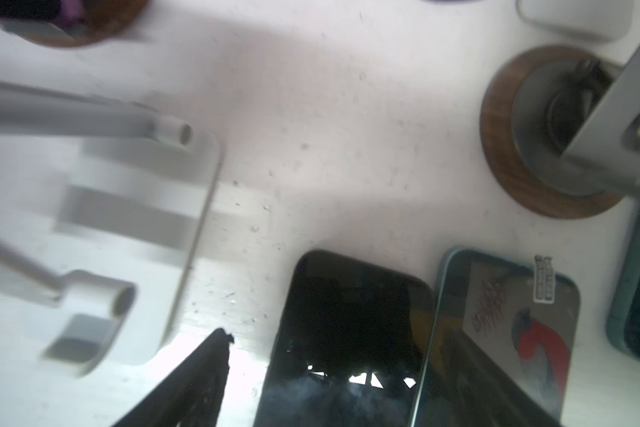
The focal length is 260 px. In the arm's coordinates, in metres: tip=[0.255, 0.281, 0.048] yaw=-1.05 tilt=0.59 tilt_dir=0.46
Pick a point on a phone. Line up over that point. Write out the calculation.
Phone: at (346, 365)
Where the gripper would land: (336, 313)
Error right in the image: about 0.005 m
Error up in the image: about -0.022 m
Image right, in the arm's axes = (cos(yaw), sin(yaw)) = (cos(-1.05), sin(-1.05)) = (0.498, -0.867)
Image up, in the arm's axes = (-sin(yaw), cos(yaw)) = (0.867, 0.498)
Move = error right * image right + error up * image up = 0.005 * (0.498, -0.867) + (-0.022) * (0.867, 0.498) = (-0.017, -0.015) m
New position = tip + move = (0.255, 0.281) + (-0.017, -0.015) = (0.238, 0.266) m
Distance to move = sqrt((-0.017)^2 + (-0.015)^2) = 0.023 m
Lined up before moving (within 0.02 m)? 0.023 >= 0.02, so no
